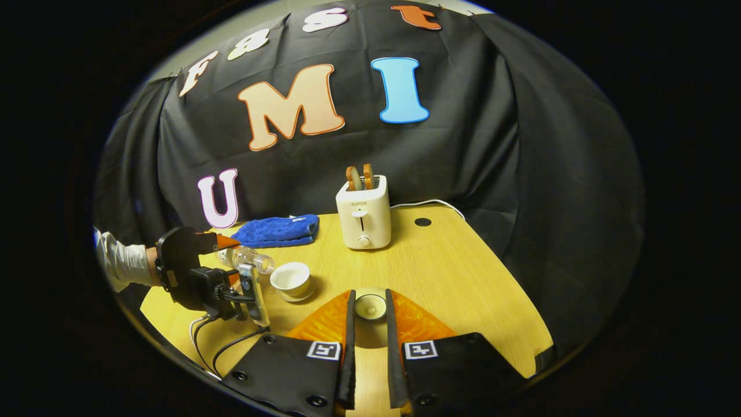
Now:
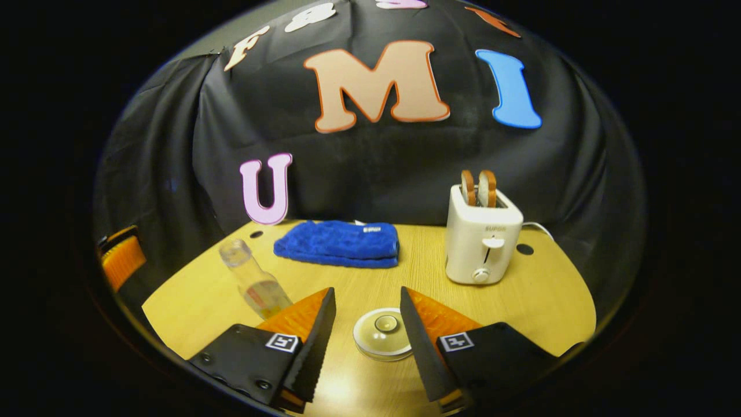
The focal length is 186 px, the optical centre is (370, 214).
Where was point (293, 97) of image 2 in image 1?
[233, 123]
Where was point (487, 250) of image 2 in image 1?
[360, 220]
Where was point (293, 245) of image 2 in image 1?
[242, 238]
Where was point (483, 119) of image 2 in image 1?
[374, 122]
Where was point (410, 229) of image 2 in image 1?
[330, 216]
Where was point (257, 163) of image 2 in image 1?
[211, 178]
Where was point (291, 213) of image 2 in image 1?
[242, 216]
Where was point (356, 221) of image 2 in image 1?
[290, 216]
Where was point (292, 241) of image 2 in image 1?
[242, 235]
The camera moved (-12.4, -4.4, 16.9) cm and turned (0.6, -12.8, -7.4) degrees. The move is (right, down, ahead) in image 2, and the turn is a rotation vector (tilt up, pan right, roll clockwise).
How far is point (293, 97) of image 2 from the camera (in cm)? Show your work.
In image 1: (233, 123)
Lens distortion: too large to triangulate
Depth ≈ 45.4 cm
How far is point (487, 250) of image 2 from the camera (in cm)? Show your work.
In image 1: (360, 220)
Lens distortion: too large to triangulate
Depth ≈ 26.1 cm
